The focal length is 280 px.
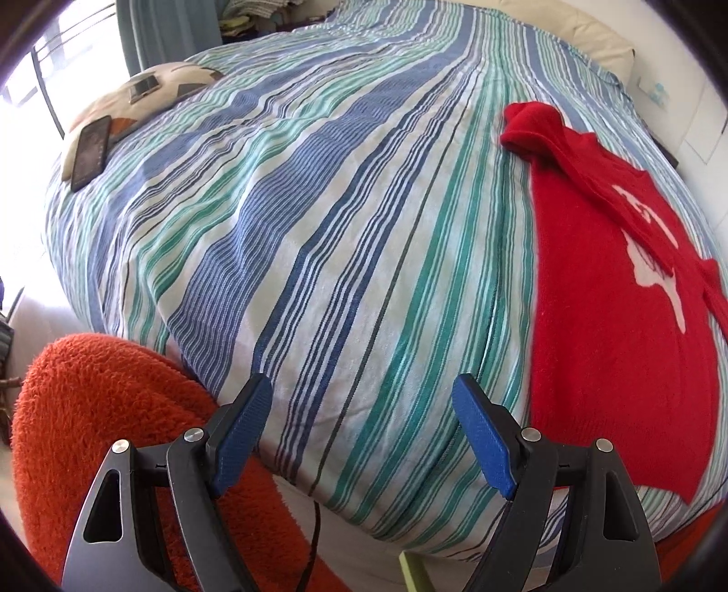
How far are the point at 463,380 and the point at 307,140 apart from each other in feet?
0.783

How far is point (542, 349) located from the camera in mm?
143

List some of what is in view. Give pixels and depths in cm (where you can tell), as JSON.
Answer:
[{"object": "striped bedspread", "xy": [319, 228], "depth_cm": 17.6}, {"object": "patterned cushion", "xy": [150, 96]}]

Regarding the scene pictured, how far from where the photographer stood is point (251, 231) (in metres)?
0.174

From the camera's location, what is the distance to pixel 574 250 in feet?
0.556

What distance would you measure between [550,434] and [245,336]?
187mm

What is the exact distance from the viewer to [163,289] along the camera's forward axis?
155 mm

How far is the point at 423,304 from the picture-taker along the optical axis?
0.508 ft

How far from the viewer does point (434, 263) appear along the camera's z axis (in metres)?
0.166

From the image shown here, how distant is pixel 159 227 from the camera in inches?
6.84

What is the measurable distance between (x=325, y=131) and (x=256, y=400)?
24.7 cm

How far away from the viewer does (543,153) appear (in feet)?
0.751

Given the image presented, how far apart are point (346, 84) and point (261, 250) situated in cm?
30.9

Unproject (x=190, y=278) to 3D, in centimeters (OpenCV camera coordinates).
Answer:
(-11.0, -1.5, 15.8)

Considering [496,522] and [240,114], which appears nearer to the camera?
[496,522]

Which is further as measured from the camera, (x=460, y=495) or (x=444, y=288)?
(x=444, y=288)

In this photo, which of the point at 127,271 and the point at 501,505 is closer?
the point at 501,505

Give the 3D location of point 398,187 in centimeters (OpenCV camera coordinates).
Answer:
(2.8, -8.4, 19.7)
